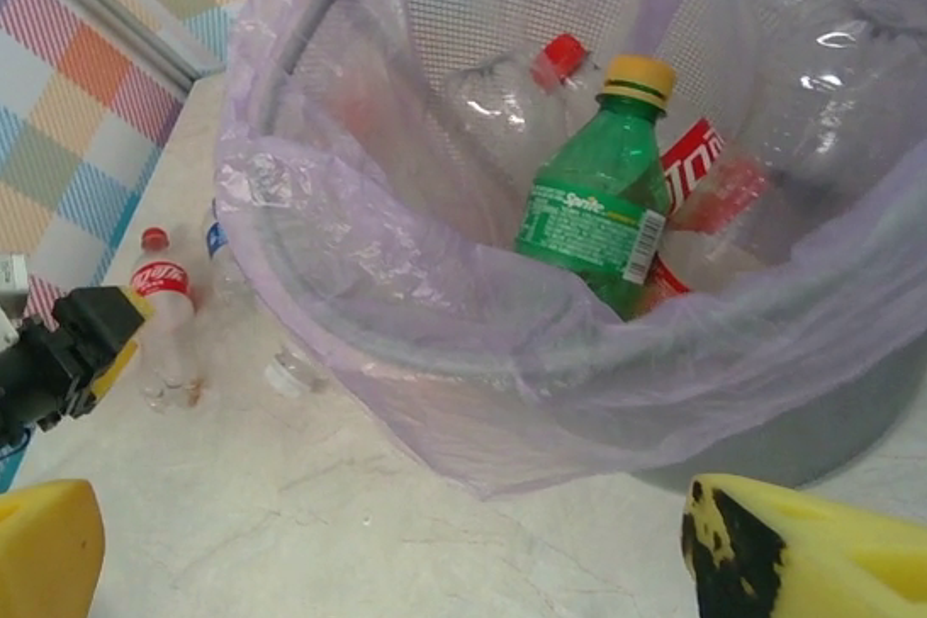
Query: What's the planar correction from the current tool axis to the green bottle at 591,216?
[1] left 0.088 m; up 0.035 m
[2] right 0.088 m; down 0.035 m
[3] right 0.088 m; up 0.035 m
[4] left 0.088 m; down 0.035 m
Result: [2] right 0.088 m; down 0.035 m
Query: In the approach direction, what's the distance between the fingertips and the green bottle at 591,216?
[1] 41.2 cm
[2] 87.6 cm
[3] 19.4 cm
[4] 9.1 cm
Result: [3] 19.4 cm
